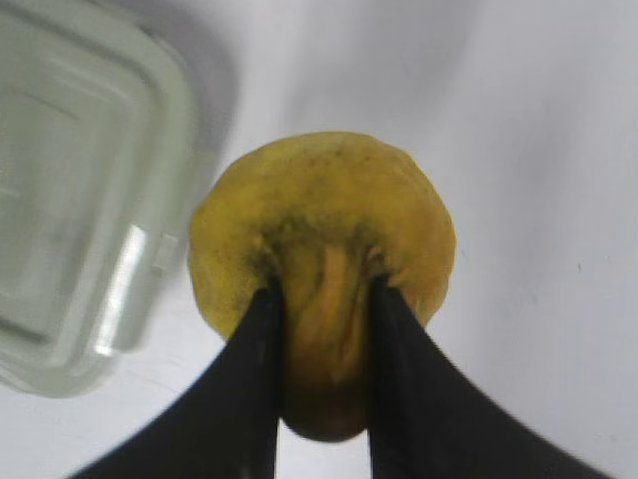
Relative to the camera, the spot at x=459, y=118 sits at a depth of 0.25 metres.
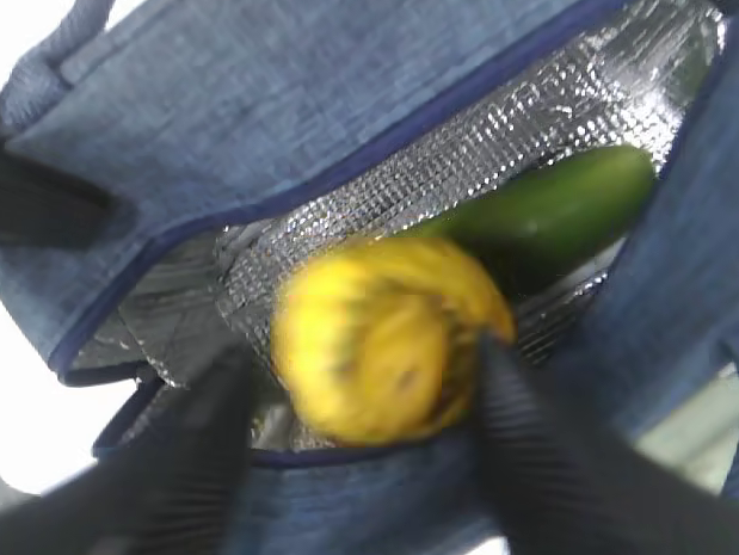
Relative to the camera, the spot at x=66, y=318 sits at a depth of 0.17 metres.
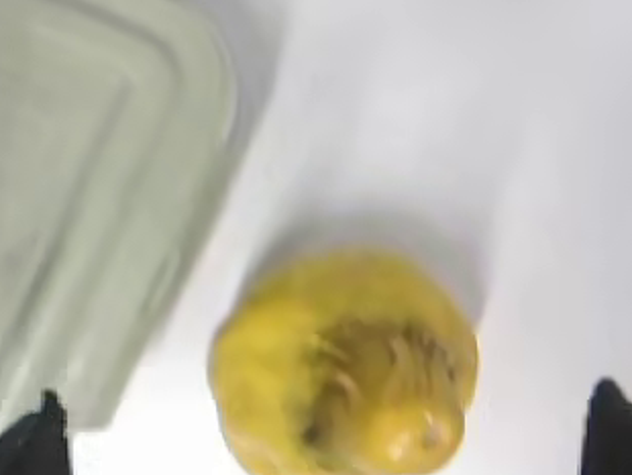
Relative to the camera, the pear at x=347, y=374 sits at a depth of 0.26 metres.
